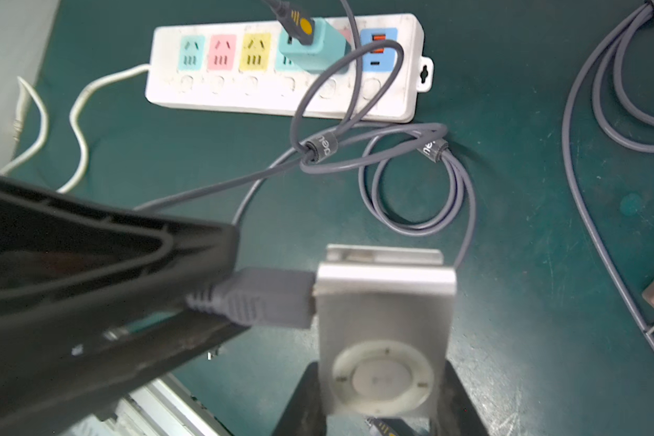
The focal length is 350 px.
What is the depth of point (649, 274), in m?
0.239
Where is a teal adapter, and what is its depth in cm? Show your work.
Location: (313, 56)
Opposite edges: (293, 64), (329, 24)
Apparent size = √((329 - 293)² + (64 - 24)²) = 54 px
Physical size ≈ 4.2 cm
Depth = focal length · physical size / apparent size = 350 · 4.2 / 54 = 27.2 cm
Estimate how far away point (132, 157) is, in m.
0.443
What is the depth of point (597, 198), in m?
0.254
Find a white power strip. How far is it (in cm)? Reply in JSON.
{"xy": [219, 65], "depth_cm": 35.7}
